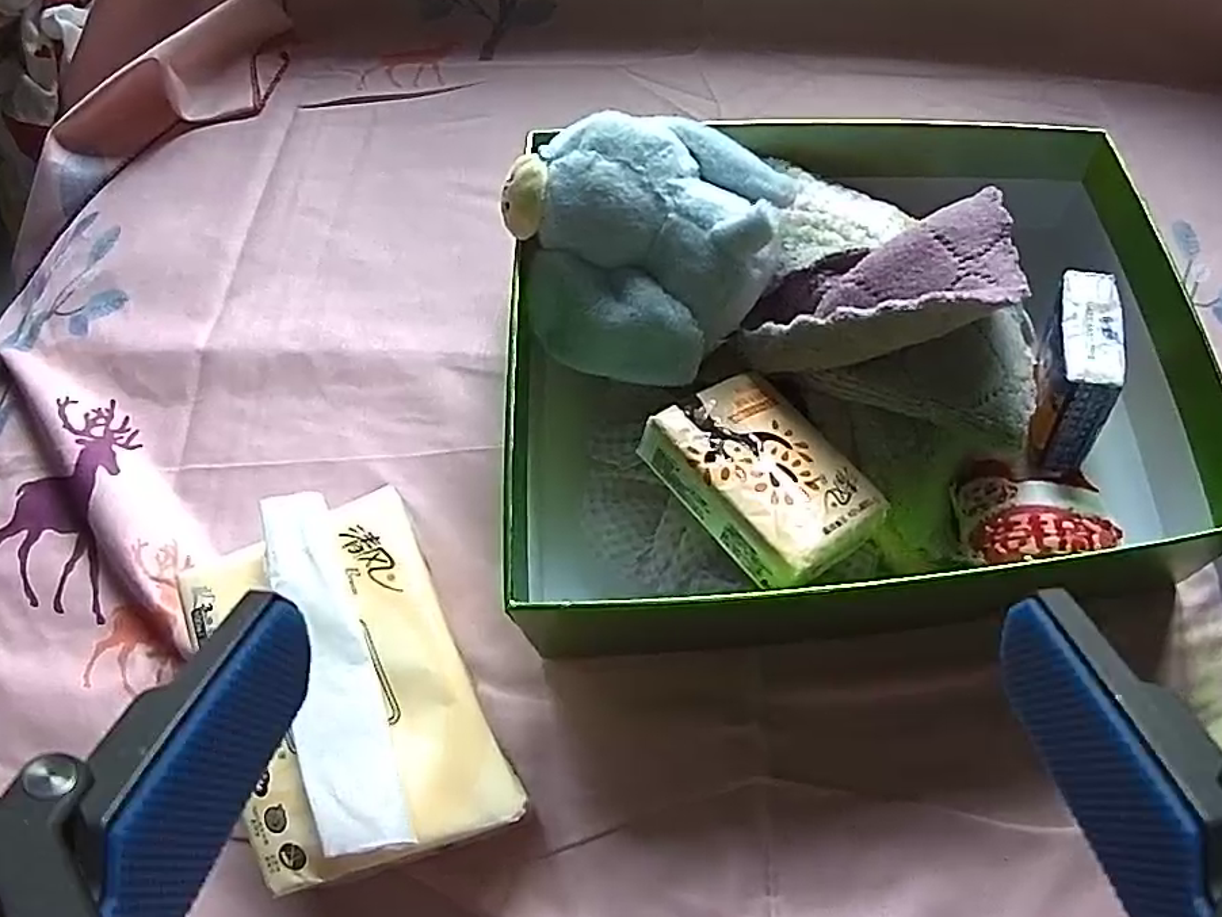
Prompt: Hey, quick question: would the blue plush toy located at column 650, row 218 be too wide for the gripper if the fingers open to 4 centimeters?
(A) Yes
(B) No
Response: (A) Yes

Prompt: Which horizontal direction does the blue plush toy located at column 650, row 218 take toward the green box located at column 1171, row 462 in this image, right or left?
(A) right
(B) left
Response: (A) right

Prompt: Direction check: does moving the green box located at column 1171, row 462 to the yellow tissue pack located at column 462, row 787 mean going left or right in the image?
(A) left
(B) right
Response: (A) left

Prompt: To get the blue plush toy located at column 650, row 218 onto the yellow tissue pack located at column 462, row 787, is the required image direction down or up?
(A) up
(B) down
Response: (B) down

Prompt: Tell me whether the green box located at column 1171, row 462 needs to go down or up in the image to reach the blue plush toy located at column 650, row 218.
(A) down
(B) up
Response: (B) up

